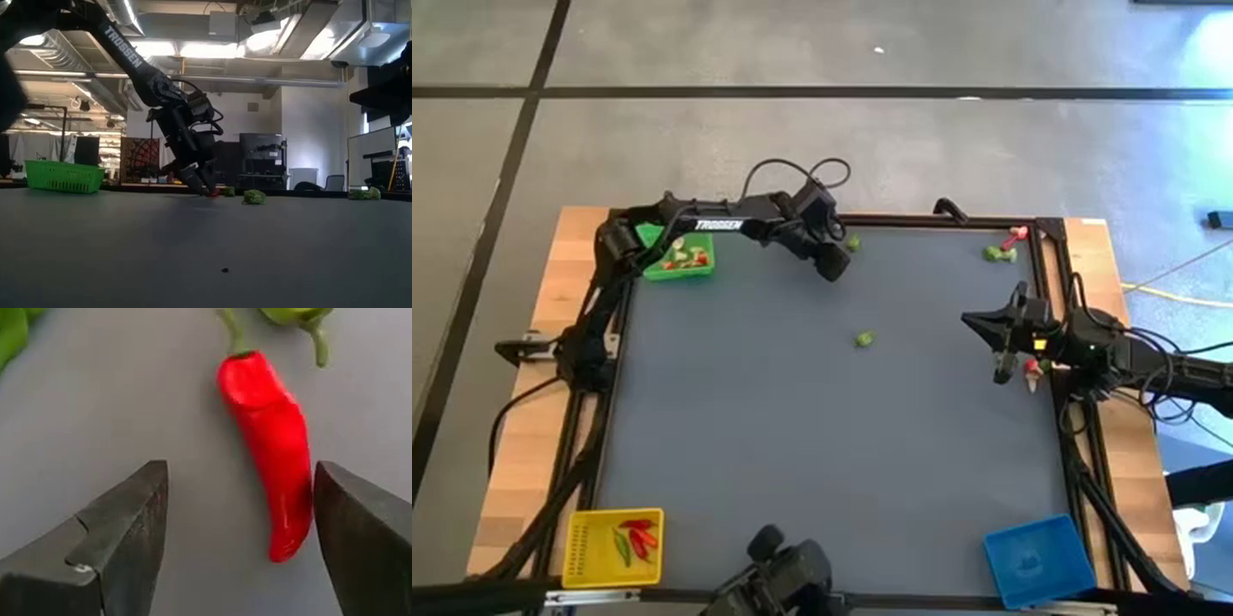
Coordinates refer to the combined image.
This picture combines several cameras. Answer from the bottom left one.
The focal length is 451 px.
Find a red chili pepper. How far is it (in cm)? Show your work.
Pixel: (265, 450)
Endpoints: (237, 320), (303, 541)
Apparent size = √((303 - 237)² + (541 - 320)²) = 231 px
Real size ≈ 6.0 cm
Distance = focal length × real size / apparent size = 451 × 6.0 / 231 = 11.7 cm
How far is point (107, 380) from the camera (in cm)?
11.3
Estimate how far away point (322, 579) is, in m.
0.117
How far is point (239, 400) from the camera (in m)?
0.109
